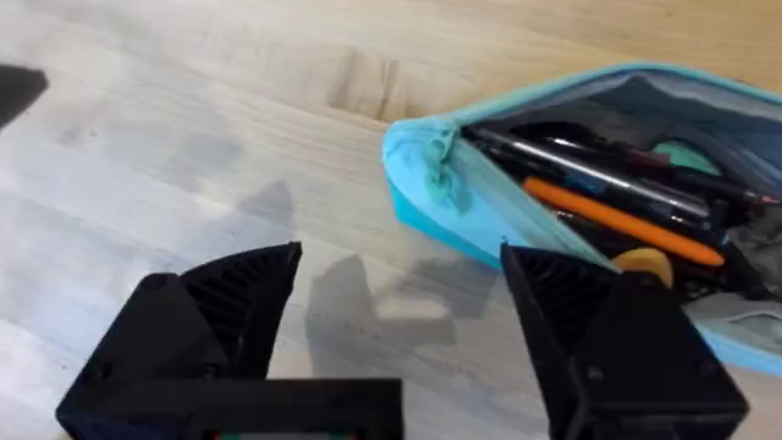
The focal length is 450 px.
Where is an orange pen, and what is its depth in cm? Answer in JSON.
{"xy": [623, 220], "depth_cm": 24.0}
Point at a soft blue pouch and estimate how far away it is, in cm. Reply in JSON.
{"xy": [489, 220], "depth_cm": 23.9}
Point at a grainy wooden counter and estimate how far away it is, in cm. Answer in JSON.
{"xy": [183, 136], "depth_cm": 33.7}
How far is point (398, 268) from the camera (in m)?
0.297
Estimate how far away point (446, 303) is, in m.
0.289
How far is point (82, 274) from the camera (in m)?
0.333
